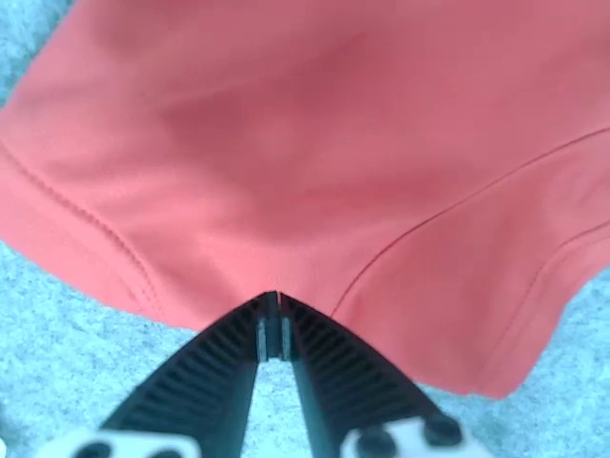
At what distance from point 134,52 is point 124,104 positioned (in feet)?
0.050

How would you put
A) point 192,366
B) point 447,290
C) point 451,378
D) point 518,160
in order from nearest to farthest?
1. point 192,366
2. point 518,160
3. point 447,290
4. point 451,378

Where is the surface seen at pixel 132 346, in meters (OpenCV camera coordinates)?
(-0.072, 0.049, 0.181)

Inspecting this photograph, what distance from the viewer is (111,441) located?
0.240 ft

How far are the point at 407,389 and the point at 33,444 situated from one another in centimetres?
20.2

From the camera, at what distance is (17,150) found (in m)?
0.140

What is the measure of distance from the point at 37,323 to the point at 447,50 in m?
0.182

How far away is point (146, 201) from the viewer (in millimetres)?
145

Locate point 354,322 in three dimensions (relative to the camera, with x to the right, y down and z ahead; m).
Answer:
(0.020, 0.037, 0.174)

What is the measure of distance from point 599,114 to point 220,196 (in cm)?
13.2

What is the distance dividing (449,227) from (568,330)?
0.086 m

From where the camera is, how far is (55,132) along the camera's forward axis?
139 mm

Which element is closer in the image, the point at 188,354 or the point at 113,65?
the point at 188,354

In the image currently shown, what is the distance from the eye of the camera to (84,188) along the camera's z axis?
14.0cm

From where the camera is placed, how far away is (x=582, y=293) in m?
0.183

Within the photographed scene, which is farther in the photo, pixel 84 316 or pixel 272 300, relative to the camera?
pixel 84 316

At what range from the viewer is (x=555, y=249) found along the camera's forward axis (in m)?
0.171

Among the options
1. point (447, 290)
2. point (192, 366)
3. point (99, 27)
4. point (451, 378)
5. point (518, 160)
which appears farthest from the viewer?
point (451, 378)

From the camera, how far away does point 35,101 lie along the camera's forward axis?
0.134 m

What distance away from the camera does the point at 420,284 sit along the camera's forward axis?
16.8 centimetres

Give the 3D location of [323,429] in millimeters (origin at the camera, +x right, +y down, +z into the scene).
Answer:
(4, 39, 85)

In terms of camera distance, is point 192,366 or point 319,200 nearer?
point 192,366

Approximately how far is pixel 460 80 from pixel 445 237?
55mm
